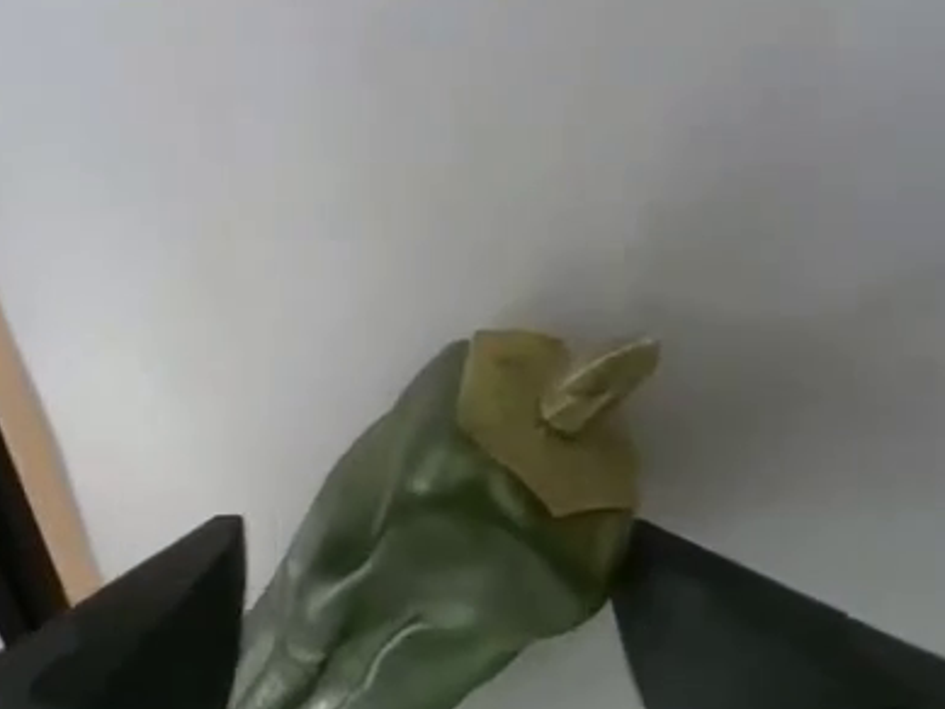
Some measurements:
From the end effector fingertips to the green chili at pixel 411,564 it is 1.4 centimetres.
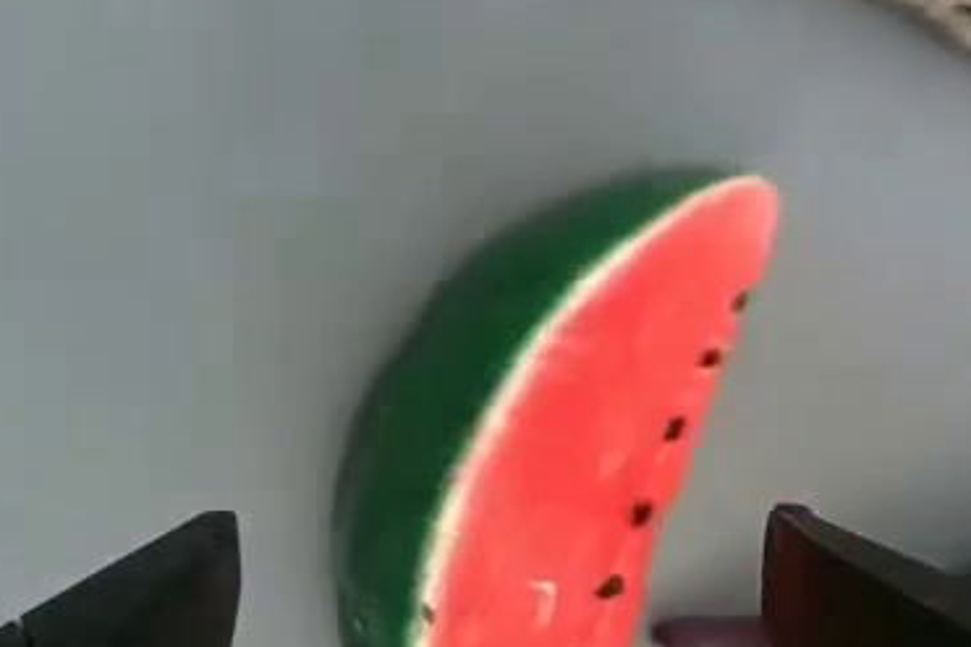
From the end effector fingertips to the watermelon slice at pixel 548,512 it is 3.9 centimetres.
